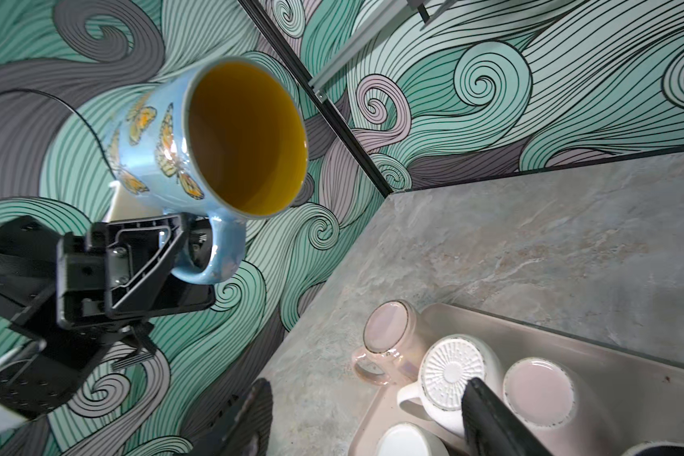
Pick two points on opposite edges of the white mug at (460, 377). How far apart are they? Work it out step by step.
Physical size ≈ 9.3 cm
Edge pixels: (430, 420), (485, 344)
Apparent size = √((485 - 430)² + (420 - 344)²) = 94 px
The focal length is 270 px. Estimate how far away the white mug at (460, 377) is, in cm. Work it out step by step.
Distance = focal length × physical size / apparent size = 270 × 9.3 / 94 = 26.7 cm
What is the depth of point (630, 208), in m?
0.379
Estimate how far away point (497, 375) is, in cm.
26.5
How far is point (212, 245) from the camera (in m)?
0.189
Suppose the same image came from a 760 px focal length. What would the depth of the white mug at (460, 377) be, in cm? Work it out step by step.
Distance = focal length × physical size / apparent size = 760 × 9.3 / 94 = 75.2 cm
